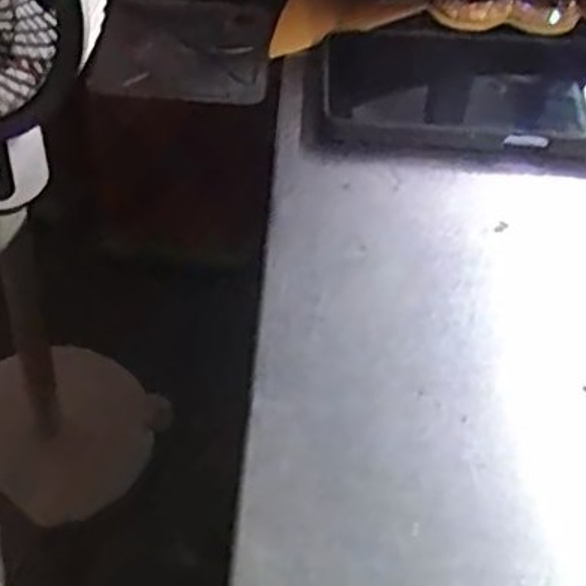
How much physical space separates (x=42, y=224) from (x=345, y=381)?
1.060 m

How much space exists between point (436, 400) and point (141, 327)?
1.035 meters

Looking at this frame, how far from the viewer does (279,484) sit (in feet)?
0.892

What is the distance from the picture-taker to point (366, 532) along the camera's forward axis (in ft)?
0.866

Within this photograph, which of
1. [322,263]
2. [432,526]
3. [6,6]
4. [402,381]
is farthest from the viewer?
[6,6]

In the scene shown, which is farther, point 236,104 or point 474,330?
point 236,104

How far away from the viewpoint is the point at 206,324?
1249 millimetres

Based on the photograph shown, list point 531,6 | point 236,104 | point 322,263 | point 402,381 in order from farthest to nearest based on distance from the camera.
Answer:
1. point 236,104
2. point 531,6
3. point 322,263
4. point 402,381

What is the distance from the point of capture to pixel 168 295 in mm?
1257

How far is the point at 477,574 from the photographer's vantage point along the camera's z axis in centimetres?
26.0

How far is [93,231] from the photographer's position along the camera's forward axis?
49.55 inches

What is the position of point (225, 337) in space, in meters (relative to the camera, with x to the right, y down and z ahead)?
(-0.099, 0.065, 1.238)

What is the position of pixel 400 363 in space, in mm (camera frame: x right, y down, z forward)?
(37, 25, 310)

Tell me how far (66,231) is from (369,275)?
1007 millimetres

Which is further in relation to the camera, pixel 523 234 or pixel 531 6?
pixel 531 6

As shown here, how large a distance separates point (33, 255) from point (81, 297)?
0.324 ft

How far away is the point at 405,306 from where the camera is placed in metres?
0.329

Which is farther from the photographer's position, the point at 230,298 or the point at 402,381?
the point at 230,298

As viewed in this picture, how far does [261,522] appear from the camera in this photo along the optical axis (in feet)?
0.867

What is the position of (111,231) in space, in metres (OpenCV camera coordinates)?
(-0.269, -0.091, 1.246)

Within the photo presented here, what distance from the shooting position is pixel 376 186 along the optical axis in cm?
37.2

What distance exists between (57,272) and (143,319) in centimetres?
15.7

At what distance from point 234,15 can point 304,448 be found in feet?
3.353
